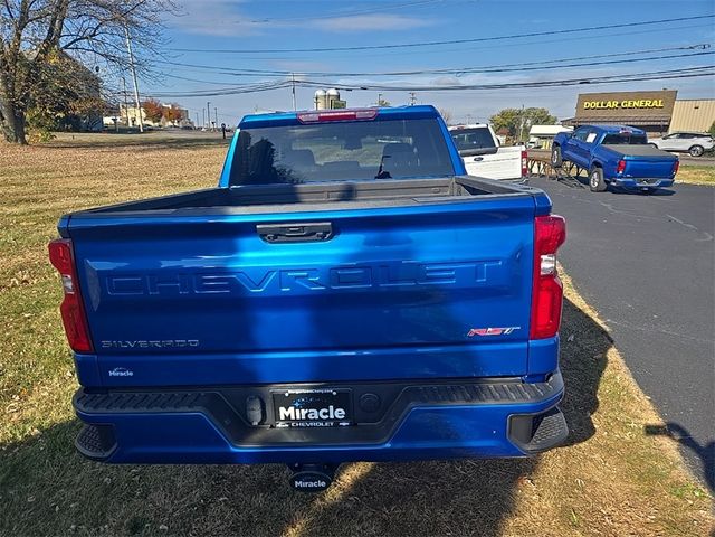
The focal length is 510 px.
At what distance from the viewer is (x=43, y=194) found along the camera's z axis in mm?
14352

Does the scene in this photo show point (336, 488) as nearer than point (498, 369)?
No

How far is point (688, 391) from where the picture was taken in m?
3.96

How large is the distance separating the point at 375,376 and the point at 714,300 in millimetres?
5663

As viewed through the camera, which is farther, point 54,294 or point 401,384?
point 54,294

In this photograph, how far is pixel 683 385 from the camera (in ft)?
13.3

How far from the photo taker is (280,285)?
80.4 inches

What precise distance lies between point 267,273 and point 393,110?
232cm

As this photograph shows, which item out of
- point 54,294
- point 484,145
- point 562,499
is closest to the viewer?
point 562,499

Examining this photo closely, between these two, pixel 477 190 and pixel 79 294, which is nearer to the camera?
pixel 79 294

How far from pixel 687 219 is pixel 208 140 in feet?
159

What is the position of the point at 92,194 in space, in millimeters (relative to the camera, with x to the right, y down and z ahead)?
(-7502, -2100, 14523)

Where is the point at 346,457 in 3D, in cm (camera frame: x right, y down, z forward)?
(-5, 82, 225)

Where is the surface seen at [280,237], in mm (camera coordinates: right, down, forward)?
(-302, -121, 2027)

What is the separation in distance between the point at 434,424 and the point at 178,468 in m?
1.82

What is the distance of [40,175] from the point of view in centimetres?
1916

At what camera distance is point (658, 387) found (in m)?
4.03

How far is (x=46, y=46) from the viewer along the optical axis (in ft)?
95.4

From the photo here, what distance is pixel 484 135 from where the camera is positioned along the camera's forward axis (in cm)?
1408

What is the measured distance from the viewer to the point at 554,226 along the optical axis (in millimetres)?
2033

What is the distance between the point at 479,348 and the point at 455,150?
220cm

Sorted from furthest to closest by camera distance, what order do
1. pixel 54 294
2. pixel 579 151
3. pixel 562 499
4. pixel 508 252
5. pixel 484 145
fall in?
pixel 579 151 > pixel 484 145 > pixel 54 294 > pixel 562 499 > pixel 508 252

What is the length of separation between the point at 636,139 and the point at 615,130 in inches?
29.1
